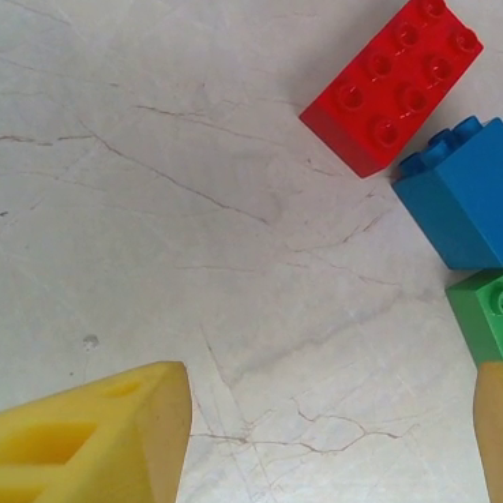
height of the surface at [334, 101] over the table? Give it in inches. 0.8
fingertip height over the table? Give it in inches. 3.2
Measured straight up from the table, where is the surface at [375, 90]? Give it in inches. 0.8
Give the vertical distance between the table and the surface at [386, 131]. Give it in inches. 0.8
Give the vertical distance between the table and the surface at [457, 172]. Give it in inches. 1.2
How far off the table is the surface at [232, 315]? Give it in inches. 0.0
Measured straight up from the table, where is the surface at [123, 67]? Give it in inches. 0.0
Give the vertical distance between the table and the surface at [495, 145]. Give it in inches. 1.2
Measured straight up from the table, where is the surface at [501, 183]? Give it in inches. 1.2
